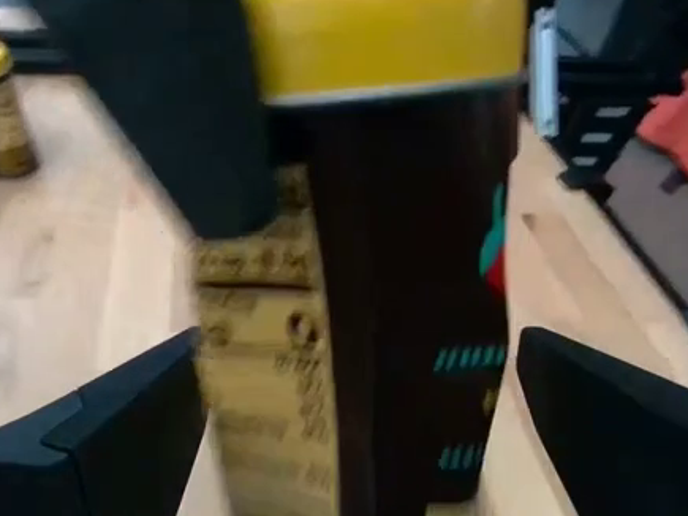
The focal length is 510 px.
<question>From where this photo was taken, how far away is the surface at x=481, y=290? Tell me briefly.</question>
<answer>Measured from the camera, the surface at x=481, y=290 is 63 mm away.</answer>
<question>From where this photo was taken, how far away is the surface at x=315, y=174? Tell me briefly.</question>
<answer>Measured from the camera, the surface at x=315, y=174 is 52 mm away.</answer>
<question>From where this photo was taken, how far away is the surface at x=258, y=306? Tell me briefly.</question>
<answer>Measured from the camera, the surface at x=258, y=306 is 64 mm away.</answer>
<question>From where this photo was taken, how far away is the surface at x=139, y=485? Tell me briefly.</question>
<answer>Measured from the camera, the surface at x=139, y=485 is 72 mm away.</answer>
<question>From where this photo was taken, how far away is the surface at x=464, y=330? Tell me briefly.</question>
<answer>Measured from the camera, the surface at x=464, y=330 is 65 mm away.</answer>
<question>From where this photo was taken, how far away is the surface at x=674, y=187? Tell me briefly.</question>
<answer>Measured from the camera, the surface at x=674, y=187 is 2176 mm away.</answer>
